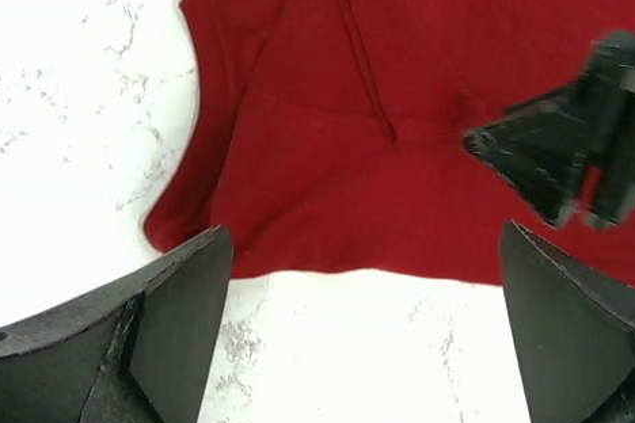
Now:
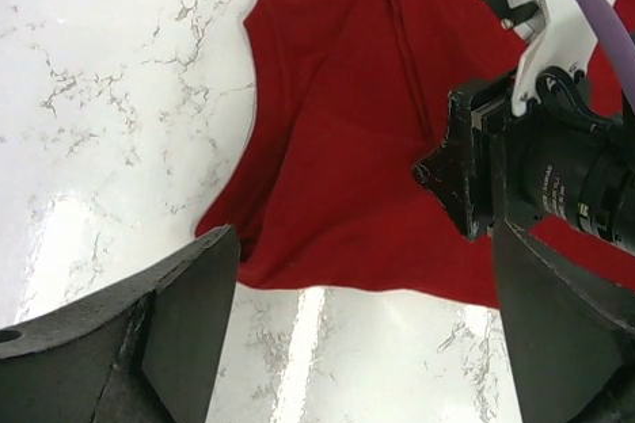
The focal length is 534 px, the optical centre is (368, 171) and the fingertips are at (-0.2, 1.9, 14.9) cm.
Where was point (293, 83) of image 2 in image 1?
[237, 66]
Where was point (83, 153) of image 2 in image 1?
[15, 153]
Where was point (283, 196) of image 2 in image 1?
[232, 185]
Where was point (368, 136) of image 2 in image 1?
[317, 117]
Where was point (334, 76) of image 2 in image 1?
[279, 57]
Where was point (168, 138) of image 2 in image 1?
[108, 132]
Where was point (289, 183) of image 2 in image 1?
[238, 171]
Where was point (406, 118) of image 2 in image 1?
[356, 96]
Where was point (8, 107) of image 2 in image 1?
out of view
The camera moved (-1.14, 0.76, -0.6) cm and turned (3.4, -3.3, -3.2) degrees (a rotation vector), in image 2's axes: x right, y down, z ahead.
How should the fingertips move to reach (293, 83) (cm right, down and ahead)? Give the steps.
Same point in image 1: (237, 66)
Lens distortion: small
Without the rotation = (237, 66) rotated by (-3.4, 3.3, 3.2) degrees = (275, 93)
Shift in x = 275 - 293 = -18 px
Pixels from centre = 275 - 368 = -93 px
Depth = (focal length * move right - pixels from centre * move ahead) / shift = (534 * (-1.14) - (-93) * (-0.6)) / (-18) = (-608.76 - 55.8) / (-18) = -664.56 / (-18) = 36.9 cm
Right of the camera = (x - centre x) * depth / focal length = (293 - 368) * 36.9 / 534 = -5.2 cm
Down from the camera = (y - centre y) * depth / focal length = (83 - 171) * 36.9 / 534 = -6.1 cm
Offset = (right, down, depth) - fingertips = (-5.2, -6.1, 36.9) - (-0.2, 1.9, 14.9) = (-5.0, -8.0, 22.0) cm
Is that point where the fingertips would close? no
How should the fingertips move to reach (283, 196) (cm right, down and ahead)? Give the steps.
Same point in image 1: (232, 185)
Lens distortion: small
Without the rotation = (232, 185) rotated by (-3.4, 3.3, 3.2) degrees = (263, 210)
Shift in x = 263 - 283 = -20 px
Pixels from centre = 263 - 368 = -105 px
Depth = (focal length * move right - pixels from centre * move ahead) / shift = (534 * (-1.14) - (-105) * (-0.6)) / (-20) = (-608.76 - 63) / (-20) = -671.76 / (-20) = 33.6 cm
Right of the camera = (x - centre x) * depth / focal length = (283 - 368) * 33.6 / 534 = -5.3 cm
Down from the camera = (y - centre y) * depth / focal length = (196 - 171) * 33.6 / 534 = 1.6 cm
Offset = (right, down, depth) - fingertips = (-5.3, 1.6, 33.6) - (-0.2, 1.9, 14.9) = (-5.1, -0.3, 18.7) cm
Is that point where the fingertips would close? no
